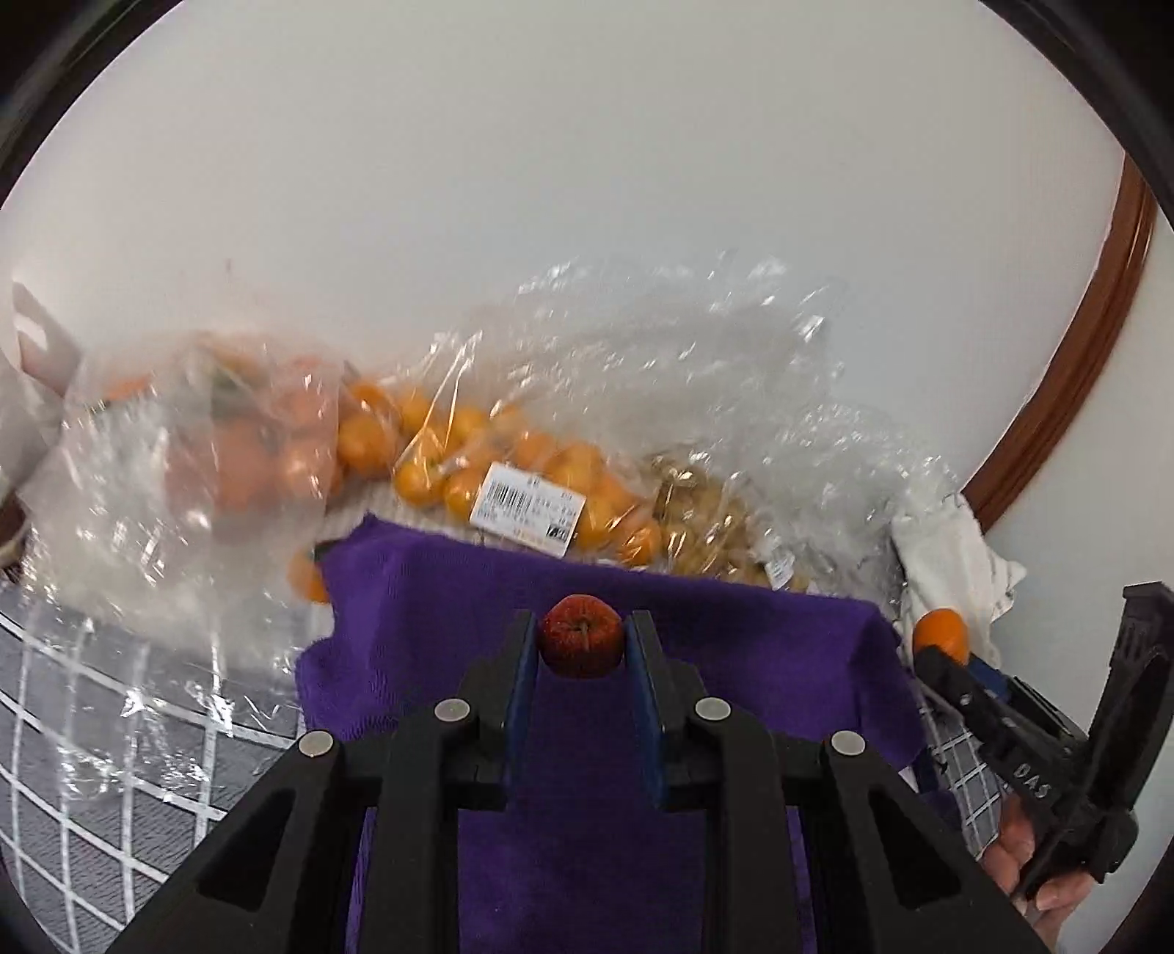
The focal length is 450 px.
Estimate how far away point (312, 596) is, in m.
0.185
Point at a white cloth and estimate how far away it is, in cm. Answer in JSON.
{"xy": [952, 568], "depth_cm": 30.0}
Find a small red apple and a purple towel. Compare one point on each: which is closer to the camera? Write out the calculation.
Small red apple: pixel (580, 637), depth ~ 12.0 cm
Purple towel: pixel (422, 604), depth ~ 17.9 cm
Depths: 12.0 < 17.9
Closer to the camera: small red apple
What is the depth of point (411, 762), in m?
0.061
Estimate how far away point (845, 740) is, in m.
0.062
